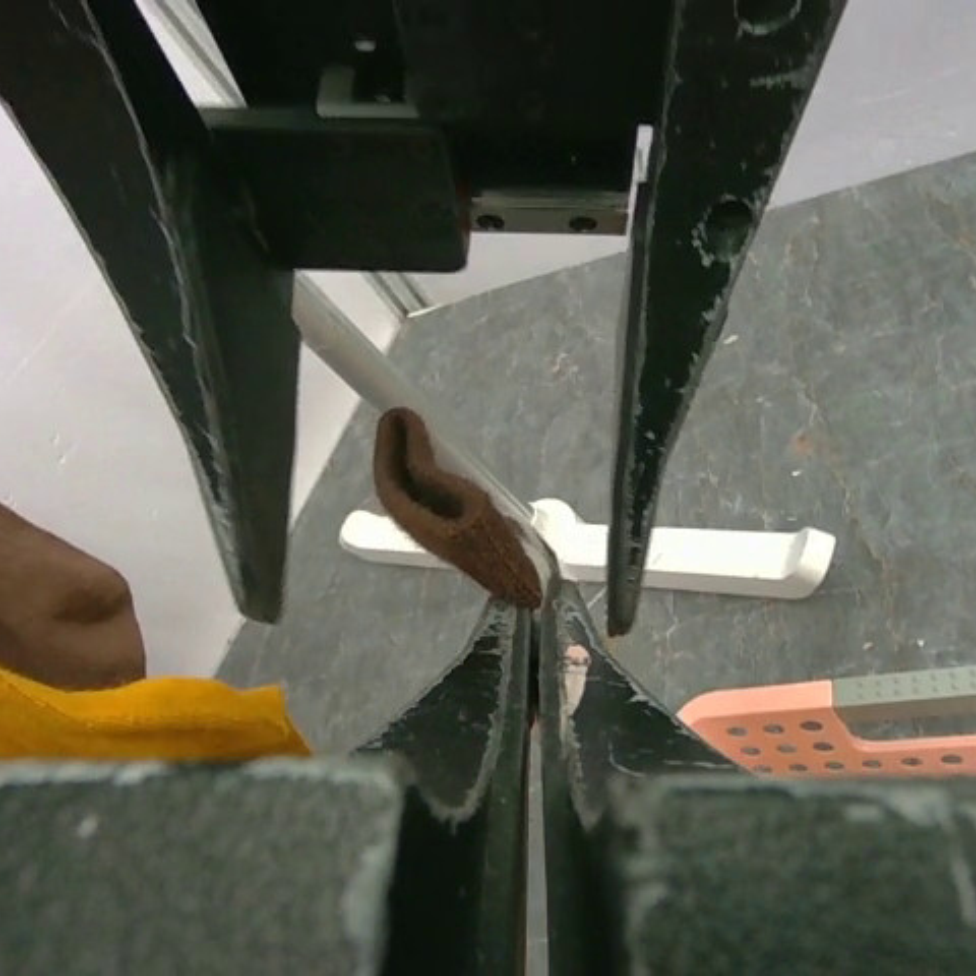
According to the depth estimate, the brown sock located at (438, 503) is 0.140m from the camera.
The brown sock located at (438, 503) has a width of 0.013m.
